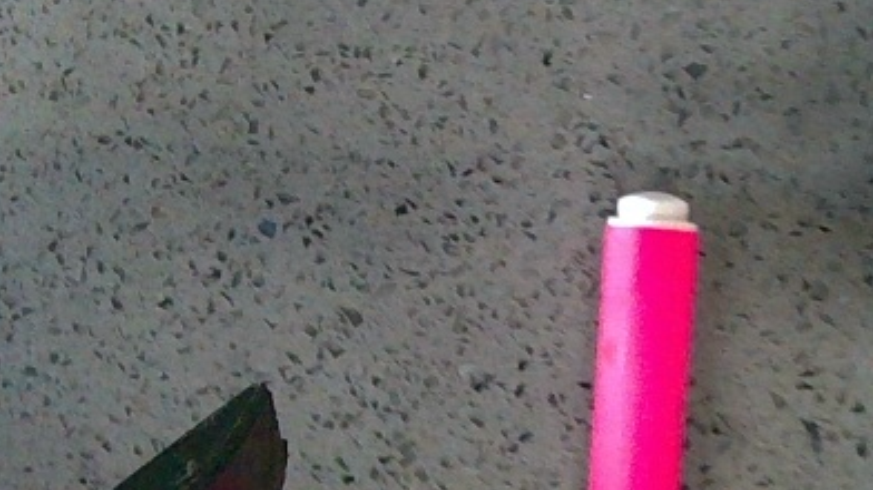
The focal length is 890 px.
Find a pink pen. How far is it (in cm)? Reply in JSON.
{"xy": [651, 239], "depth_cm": 14.5}
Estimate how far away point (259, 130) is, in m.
0.17
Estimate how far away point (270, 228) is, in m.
0.17
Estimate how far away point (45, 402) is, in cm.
17.7
